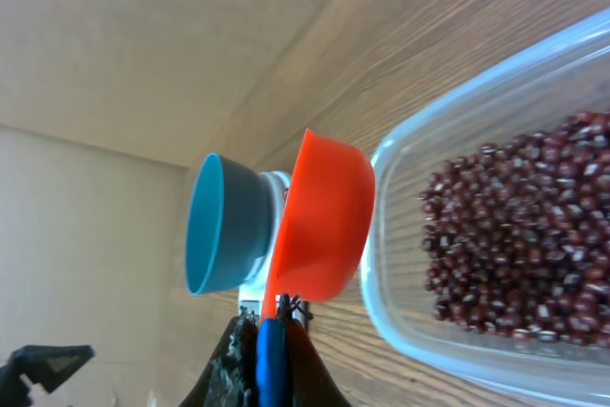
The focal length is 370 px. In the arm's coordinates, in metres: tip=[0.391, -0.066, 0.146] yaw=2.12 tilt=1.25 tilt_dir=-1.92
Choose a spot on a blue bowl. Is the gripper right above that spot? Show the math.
Blue bowl: pixel (228, 219)
Spot straight below the gripper: (538, 345)
Gap right in the picture ≈ -0.234 m
Gap up in the picture ≈ 0.123 m
Picture right, in the arm's axes = (cos(yaw), sin(yaw)) = (cos(2.12), sin(2.12)) = (-0.522, 0.853)
Picture up, in the arm's axes = (-sin(yaw), cos(yaw)) = (-0.853, -0.522)
Move = gap right · picture right + gap up · picture up = -0.234 · (-0.522, 0.853) + 0.123 · (-0.853, -0.522) = (0.017, -0.264) m
Goal = tip + move = (0.391, -0.066) + (0.017, -0.264) = (0.408, -0.330) m
Distance to move = √(0.017² + (-0.264)²) = 0.265 m
Lined up (within 0.02 m)? 0.265 ≥ 0.02, so no
